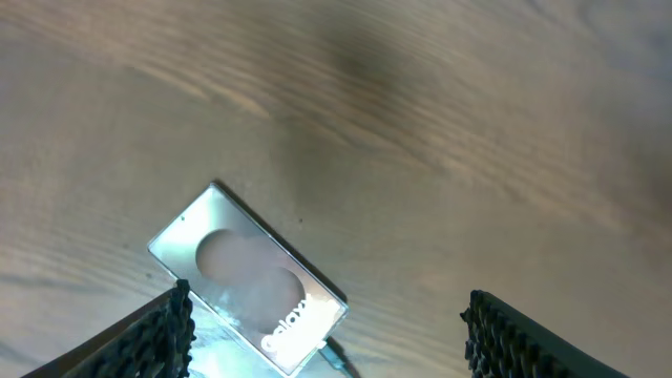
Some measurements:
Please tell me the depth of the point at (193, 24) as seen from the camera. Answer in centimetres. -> 31.3
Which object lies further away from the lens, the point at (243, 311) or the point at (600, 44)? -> point at (600, 44)
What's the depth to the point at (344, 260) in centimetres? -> 31.2
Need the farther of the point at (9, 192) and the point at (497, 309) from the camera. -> point at (9, 192)
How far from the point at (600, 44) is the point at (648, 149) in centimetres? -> 13.4
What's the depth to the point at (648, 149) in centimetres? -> 39.0
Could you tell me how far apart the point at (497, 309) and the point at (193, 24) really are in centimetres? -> 34.1
